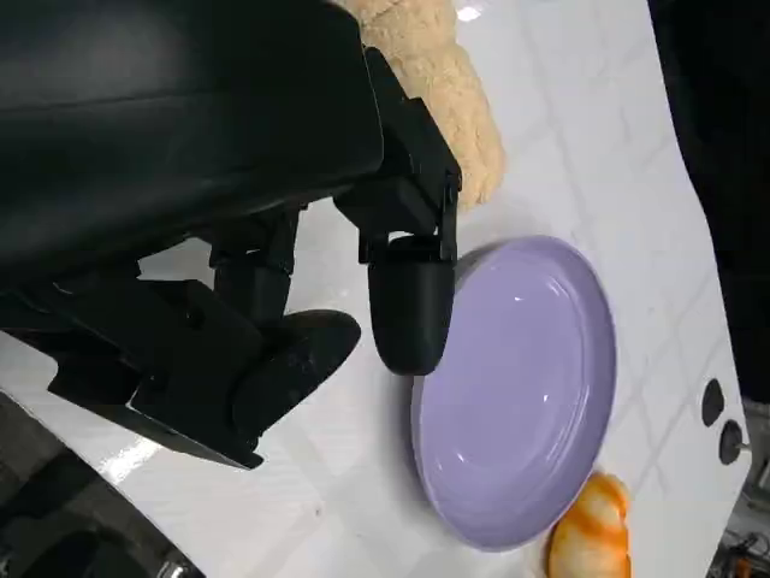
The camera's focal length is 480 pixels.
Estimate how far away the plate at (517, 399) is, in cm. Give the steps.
True span ≈ 19.5 cm
Opposite edges: (461, 537), (570, 246)
Span in pixels = √((570 - 461)² + (537 - 246)²) = 311 px
Distance = focal length × true span / span in pixels = 480 × 19.5 / 311 = 30.1 cm
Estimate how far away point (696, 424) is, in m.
0.541
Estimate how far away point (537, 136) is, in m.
0.332
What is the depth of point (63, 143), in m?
0.050
